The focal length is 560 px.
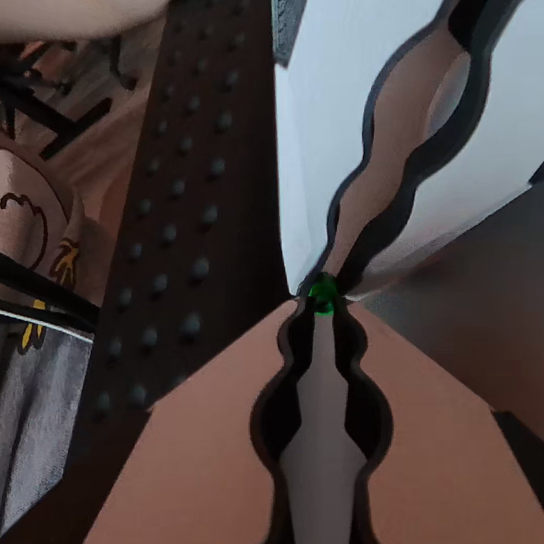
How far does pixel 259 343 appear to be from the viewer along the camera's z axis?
112 millimetres

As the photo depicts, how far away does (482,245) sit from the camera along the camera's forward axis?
0.476 ft

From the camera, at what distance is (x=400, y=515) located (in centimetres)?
7.1

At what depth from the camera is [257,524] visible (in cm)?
7.1

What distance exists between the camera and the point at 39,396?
10.76 inches

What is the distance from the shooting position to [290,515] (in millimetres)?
151

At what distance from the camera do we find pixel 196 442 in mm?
87

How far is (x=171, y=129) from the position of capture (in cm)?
25.7
